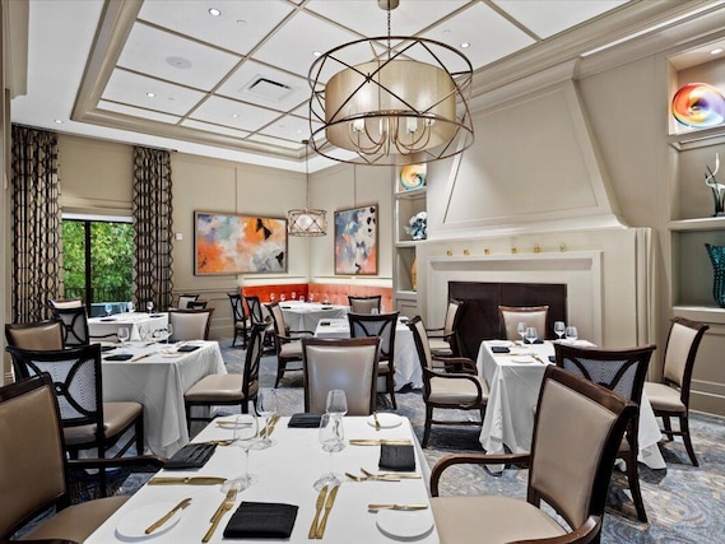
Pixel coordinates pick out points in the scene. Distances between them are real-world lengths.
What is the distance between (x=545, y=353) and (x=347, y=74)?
250cm

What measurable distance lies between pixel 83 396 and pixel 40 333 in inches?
67.0

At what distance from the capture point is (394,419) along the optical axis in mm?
2015

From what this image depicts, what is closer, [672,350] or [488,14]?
[672,350]

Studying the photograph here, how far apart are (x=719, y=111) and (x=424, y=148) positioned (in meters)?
3.25

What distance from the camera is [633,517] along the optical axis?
7.70ft

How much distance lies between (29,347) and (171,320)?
4.07 ft

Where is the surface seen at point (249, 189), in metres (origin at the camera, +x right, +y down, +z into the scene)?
(-2.33, -1.70, 9.01)

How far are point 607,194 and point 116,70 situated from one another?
18.3 feet

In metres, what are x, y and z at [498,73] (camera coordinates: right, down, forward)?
(1.59, -2.31, 5.03)

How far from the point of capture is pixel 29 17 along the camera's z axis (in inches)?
150

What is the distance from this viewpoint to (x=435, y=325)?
6.16m

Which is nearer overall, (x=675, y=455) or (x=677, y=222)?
(x=675, y=455)

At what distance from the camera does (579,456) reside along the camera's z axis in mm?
1454

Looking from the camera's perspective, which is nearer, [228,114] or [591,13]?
[591,13]

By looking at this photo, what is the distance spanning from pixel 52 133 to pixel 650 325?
8.41 meters

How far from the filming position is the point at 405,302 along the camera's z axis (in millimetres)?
6870

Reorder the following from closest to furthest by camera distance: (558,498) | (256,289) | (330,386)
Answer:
(558,498)
(330,386)
(256,289)

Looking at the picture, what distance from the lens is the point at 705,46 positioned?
3885 mm

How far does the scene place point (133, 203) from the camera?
760 cm

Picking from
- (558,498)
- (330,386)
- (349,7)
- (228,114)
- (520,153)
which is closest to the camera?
(558,498)

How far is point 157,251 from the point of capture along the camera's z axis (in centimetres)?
775

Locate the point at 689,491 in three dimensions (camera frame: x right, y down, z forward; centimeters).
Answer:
(199, 133, 260)
